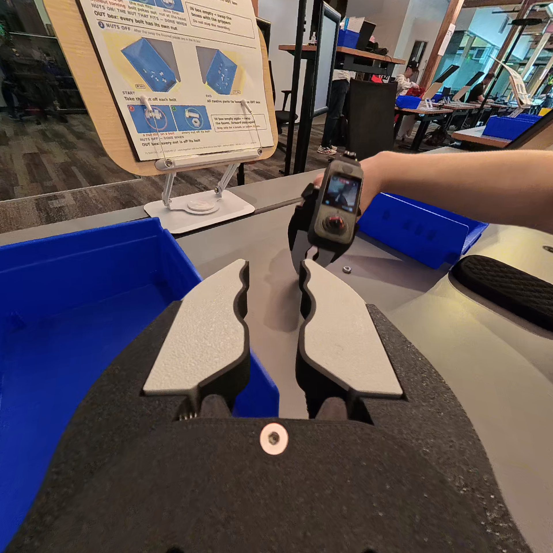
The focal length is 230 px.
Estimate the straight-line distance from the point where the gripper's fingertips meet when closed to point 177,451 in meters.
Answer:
0.108

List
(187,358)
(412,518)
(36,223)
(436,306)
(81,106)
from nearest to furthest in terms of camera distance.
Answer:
(412,518) → (187,358) → (436,306) → (36,223) → (81,106)

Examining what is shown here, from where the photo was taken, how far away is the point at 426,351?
0.316 m

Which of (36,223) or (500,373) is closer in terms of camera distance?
(500,373)

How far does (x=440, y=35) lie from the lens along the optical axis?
15.072 ft

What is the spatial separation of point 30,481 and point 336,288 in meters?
0.287

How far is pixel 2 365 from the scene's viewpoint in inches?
9.76

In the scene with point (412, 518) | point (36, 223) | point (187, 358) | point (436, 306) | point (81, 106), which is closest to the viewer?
point (412, 518)

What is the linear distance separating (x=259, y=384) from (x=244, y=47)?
56.2 cm

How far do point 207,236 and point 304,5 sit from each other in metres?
2.007

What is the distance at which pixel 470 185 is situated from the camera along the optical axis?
0.291 meters

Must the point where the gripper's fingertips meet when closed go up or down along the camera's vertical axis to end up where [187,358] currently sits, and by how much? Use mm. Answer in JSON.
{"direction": "down", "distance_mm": 33}

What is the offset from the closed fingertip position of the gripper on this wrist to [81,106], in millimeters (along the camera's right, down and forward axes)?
(-3802, -3316, 4390)

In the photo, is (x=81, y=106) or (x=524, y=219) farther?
(x=81, y=106)

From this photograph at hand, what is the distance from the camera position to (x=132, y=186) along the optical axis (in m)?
2.367

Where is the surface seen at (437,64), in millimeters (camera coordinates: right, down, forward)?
(3384, -4463, 4881)

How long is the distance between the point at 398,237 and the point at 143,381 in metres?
0.521

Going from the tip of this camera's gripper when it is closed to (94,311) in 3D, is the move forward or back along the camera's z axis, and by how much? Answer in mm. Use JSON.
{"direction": "forward", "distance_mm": 168}

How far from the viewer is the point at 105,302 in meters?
0.325

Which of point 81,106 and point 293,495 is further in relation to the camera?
point 81,106

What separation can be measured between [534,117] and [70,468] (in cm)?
293.4

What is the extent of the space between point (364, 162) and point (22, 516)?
481 millimetres

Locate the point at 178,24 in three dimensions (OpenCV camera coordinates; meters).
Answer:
(-0.150, -0.385, 0.354)

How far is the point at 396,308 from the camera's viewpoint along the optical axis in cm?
37.1

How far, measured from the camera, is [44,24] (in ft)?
12.254

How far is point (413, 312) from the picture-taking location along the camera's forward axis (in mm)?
368

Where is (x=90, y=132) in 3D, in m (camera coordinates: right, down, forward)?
(-3.080, -2.381, 3.832)
